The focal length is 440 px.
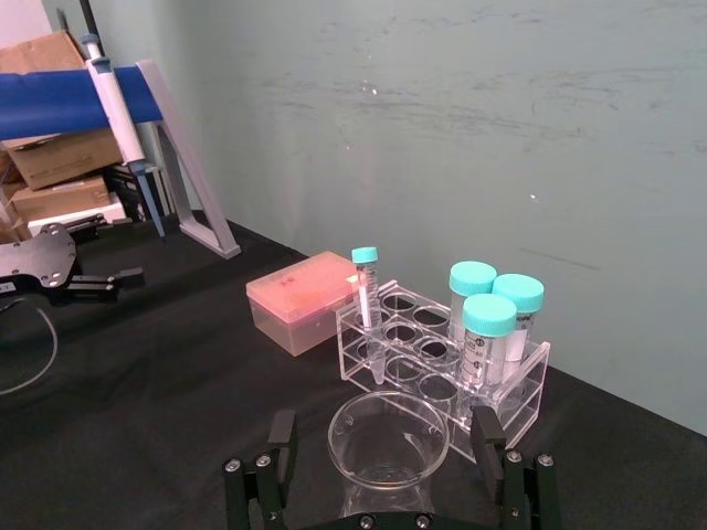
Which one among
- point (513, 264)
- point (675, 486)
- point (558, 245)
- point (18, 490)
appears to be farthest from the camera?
point (513, 264)

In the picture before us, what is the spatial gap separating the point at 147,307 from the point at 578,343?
634mm

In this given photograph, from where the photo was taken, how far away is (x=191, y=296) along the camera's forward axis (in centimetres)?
55.7

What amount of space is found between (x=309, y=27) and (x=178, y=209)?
0.450 m

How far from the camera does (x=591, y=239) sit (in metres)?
0.612

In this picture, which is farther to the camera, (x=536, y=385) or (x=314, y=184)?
(x=314, y=184)

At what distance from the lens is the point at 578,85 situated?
1.816ft

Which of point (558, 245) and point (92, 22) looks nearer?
point (558, 245)

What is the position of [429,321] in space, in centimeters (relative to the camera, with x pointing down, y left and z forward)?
(6.2, -8.5, 48.1)

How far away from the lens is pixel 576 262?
640mm

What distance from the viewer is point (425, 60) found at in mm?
699

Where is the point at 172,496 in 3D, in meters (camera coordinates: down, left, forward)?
(0.169, 0.132, 0.316)

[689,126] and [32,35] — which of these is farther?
[32,35]

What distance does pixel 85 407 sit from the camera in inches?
15.70

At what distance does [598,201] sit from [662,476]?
15.26 inches

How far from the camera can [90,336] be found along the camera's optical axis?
494 millimetres

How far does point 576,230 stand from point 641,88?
196 mm

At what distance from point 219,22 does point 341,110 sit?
0.476 metres

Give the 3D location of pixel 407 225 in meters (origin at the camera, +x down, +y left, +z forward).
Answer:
(-0.080, -0.108, 0.865)

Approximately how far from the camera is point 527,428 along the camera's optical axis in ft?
1.129

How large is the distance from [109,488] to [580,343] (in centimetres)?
65.1

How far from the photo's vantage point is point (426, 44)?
0.688 m

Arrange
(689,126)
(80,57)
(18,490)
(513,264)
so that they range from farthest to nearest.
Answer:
1. (80,57)
2. (513,264)
3. (689,126)
4. (18,490)
